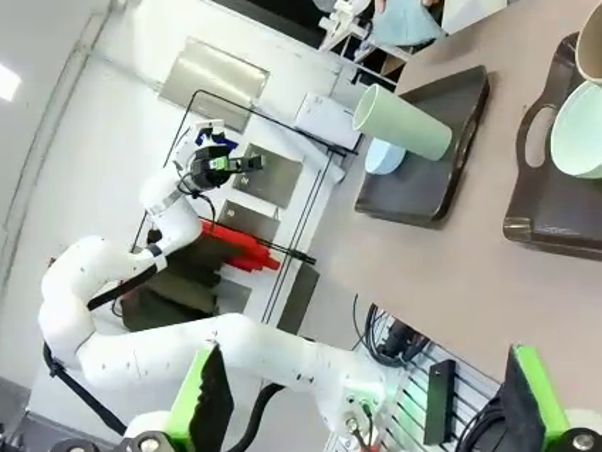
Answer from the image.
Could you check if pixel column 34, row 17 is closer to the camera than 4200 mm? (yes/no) yes
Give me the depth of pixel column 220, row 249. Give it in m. It's roughly 4.265 m from the lens.
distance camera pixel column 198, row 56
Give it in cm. Depth: 423.3 cm.
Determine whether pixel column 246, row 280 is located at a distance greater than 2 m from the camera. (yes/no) yes
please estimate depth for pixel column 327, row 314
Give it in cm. Somewhere near 360.9 cm.
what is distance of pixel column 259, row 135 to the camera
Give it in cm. That's 442.8 cm.
